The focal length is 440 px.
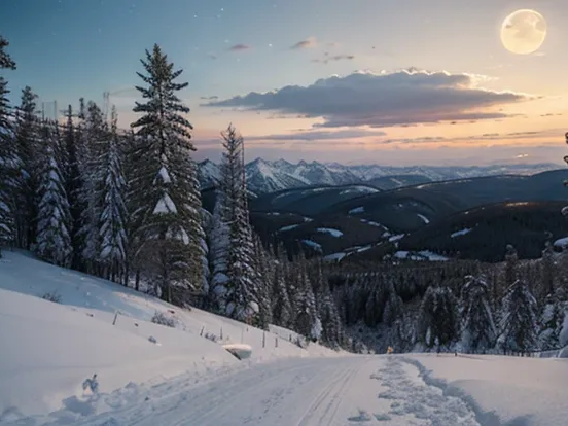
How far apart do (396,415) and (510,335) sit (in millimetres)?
34922

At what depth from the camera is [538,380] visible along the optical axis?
8.79m

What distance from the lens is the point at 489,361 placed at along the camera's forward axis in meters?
13.8

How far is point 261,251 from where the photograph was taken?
48.5 meters

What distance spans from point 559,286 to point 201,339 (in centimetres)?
2528

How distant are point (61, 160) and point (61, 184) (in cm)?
643

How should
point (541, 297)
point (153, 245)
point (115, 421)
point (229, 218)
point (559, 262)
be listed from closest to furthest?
1. point (115, 421)
2. point (559, 262)
3. point (153, 245)
4. point (229, 218)
5. point (541, 297)

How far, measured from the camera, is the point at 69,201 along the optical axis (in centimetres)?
4084

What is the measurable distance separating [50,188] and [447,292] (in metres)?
47.9

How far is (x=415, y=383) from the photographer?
35.4 ft

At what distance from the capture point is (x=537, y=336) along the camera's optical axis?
38326 mm

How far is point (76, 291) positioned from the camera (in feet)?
76.1

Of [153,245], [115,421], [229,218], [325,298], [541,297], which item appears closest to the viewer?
[115,421]

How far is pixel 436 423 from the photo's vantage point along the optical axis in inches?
286

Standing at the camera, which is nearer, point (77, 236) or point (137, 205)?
point (137, 205)

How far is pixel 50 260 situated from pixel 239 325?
61.0 ft

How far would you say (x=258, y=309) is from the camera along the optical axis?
1329 inches

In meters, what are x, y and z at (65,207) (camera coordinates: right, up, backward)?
(-17.48, 0.46, -35.49)

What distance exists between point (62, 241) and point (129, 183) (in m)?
10.9

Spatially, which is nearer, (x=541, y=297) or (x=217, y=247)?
(x=217, y=247)

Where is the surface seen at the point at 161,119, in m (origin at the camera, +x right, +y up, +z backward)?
(-7.43, 5.63, -26.65)

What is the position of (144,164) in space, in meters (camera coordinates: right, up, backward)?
(-8.51, 2.99, -26.94)

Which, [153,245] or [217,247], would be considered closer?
[153,245]
